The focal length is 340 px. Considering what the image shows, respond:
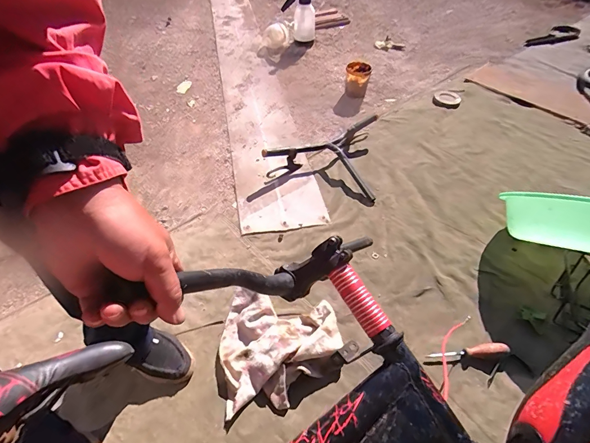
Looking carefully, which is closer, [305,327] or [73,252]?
[73,252]

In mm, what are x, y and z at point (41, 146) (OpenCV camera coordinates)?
(-190, -56, 255)

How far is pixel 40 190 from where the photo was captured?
0.25 m

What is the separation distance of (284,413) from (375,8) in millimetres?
2698

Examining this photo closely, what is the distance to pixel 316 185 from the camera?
1234 millimetres

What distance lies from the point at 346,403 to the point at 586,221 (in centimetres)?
77.5

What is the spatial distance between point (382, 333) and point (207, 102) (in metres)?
1.53

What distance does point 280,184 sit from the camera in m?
1.26

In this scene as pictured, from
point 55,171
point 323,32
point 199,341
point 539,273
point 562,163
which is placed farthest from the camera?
point 323,32

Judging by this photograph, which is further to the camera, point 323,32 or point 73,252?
point 323,32

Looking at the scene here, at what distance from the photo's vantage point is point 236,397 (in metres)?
0.76

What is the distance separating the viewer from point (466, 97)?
1.52m

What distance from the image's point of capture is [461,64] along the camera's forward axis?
1664 mm

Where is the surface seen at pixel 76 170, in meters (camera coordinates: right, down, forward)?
(-0.161, -0.038, 0.250)

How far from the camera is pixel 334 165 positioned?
4.243ft

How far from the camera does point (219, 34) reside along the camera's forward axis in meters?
2.17

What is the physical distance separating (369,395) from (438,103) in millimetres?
1477

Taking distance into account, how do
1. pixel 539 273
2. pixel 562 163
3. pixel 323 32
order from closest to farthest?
pixel 539 273 < pixel 562 163 < pixel 323 32

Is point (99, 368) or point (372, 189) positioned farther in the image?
point (372, 189)

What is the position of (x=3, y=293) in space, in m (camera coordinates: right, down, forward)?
(-0.828, 0.204, 0.960)

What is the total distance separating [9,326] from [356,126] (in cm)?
128.8

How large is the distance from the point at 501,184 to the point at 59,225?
50.12 inches

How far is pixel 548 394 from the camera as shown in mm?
354
